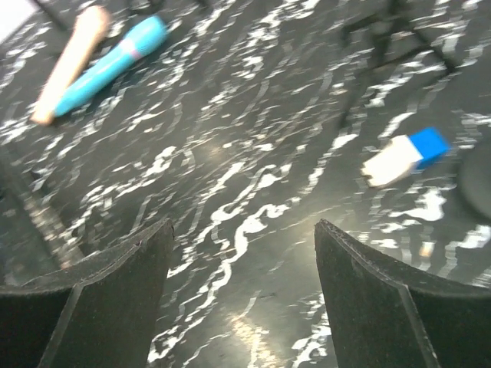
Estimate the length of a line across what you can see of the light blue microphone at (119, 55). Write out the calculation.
Actual size ~ 22.4 cm
Edge pixels: (57, 103), (163, 23)
Size in pixels = sqrt((163 - 57)**2 + (103 - 23)**2) = 133 px
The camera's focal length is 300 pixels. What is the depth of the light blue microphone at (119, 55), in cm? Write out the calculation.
Distance = focal length * actual size / size in pixels = 300 * 22.4 / 133 = 50.5 cm
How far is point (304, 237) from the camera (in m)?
0.355
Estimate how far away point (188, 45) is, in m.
0.508
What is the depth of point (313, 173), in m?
0.379
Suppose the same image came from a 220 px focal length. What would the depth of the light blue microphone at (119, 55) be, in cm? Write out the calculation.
Distance = focal length * actual size / size in pixels = 220 * 22.4 / 133 = 37.1 cm
